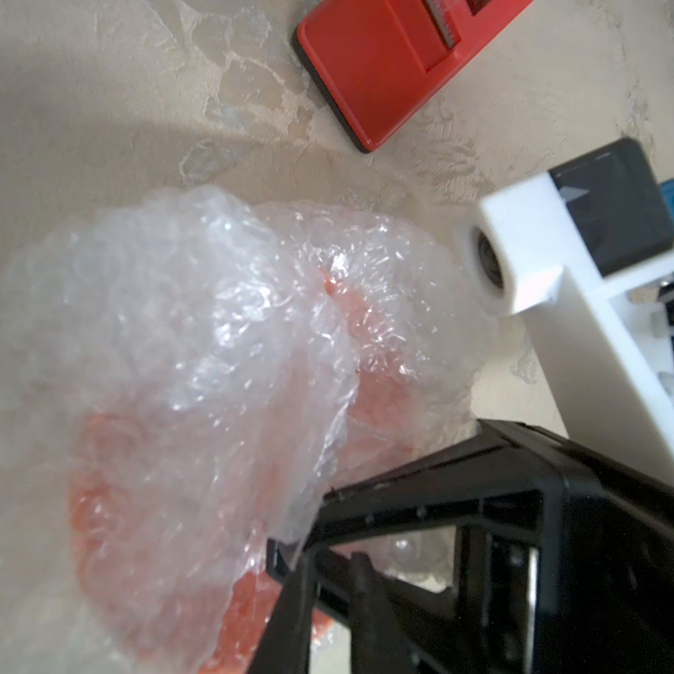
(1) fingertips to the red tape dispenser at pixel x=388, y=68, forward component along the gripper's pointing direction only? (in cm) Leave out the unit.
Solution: 13
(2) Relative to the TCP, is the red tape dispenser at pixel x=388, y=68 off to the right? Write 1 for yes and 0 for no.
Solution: 1
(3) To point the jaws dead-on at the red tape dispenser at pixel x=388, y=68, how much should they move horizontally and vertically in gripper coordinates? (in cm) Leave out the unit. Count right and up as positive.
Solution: (2, 11)
